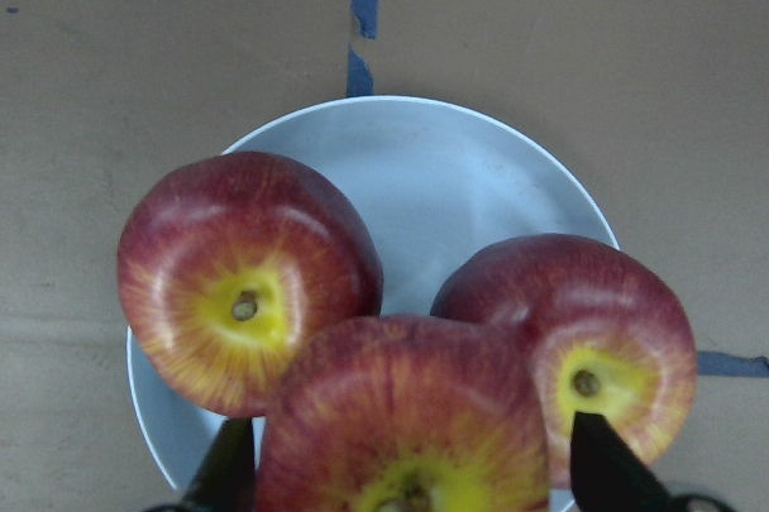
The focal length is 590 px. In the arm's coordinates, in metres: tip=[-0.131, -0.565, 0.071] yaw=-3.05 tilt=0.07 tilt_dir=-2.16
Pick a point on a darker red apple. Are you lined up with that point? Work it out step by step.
Darker red apple: pixel (244, 254)
Going straight down, the gripper lands at: (391, 364)
Error right in the image ≈ -0.042 m
Error up in the image ≈ 0.052 m
Image right, in the arm's axes = (cos(yaw), sin(yaw)) = (cos(-3.05), sin(-3.05)) = (-0.996, -0.091)
Image up, in the arm's axes = (-sin(yaw), cos(yaw)) = (0.091, -0.996)
Move = error right * image right + error up * image up = -0.042 * (-0.996, -0.091) + 0.052 * (0.091, -0.996) = (0.047, -0.048) m
New position = tip + move = (-0.131, -0.565) + (0.047, -0.048) = (-0.084, -0.613) m
Distance to move = sqrt(0.047^2 + (-0.048)^2) = 0.067 m
Lined up (within 0.02 m)? 0.067 >= 0.02, so no
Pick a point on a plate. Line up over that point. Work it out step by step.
Plate: pixel (444, 182)
Going straight down, the gripper lands at: (391, 364)
Error right in the image ≈ 0.021 m
Error up in the image ≈ 0.070 m
Image right, in the arm's axes = (cos(yaw), sin(yaw)) = (cos(-3.05), sin(-3.05)) = (-0.996, -0.091)
Image up, in the arm's axes = (-sin(yaw), cos(yaw)) = (0.091, -0.996)
Move = error right * image right + error up * image up = 0.021 * (-0.996, -0.091) + 0.070 * (0.091, -0.996) = (-0.015, -0.072) m
New position = tip + move = (-0.131, -0.565) + (-0.015, -0.072) = (-0.146, -0.637) m
Distance to move = sqrt((-0.015)^2 + (-0.072)^2) = 0.074 m
Lined up before the move (within 0.02 m)? 0.074 >= 0.02, so no
